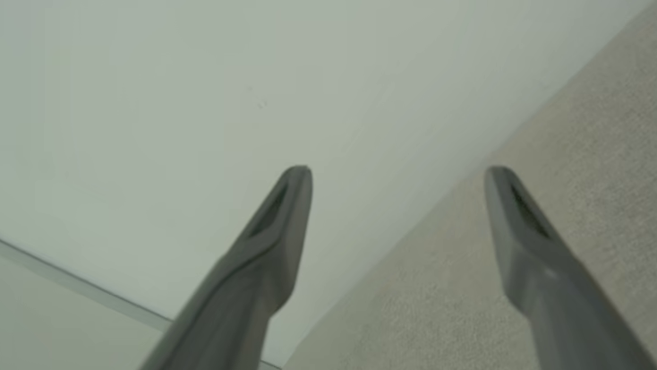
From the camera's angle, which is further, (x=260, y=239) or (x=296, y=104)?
(x=296, y=104)

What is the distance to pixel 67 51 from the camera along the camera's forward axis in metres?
0.736

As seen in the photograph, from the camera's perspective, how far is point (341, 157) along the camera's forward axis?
2.339 ft

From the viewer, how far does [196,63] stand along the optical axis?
68.3 cm

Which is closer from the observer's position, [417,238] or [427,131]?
[417,238]

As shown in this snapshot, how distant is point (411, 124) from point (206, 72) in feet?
1.055

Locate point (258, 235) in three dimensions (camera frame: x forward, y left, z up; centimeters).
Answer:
(9.1, 1.4, -1.0)

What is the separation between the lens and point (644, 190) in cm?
22.6

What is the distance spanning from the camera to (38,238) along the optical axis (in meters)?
1.081

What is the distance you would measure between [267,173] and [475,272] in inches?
19.48

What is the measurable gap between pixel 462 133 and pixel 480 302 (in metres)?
0.357

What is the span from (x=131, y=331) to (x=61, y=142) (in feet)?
1.595

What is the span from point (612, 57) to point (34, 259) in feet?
4.082

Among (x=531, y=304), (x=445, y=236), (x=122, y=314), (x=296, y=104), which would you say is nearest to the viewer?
(x=531, y=304)

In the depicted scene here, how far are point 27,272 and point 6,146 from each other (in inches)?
13.16

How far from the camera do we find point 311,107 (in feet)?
2.203

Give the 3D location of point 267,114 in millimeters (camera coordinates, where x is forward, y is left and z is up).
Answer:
(702, 95, 112)

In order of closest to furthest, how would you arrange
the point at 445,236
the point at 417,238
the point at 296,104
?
1. the point at 445,236
2. the point at 417,238
3. the point at 296,104

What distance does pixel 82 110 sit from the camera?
804 mm

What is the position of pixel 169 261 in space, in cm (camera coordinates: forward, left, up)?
(100.9, 33.7, -16.1)

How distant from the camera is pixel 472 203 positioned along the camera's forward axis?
0.421 meters

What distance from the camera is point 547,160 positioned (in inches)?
13.20

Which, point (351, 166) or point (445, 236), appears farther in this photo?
point (351, 166)
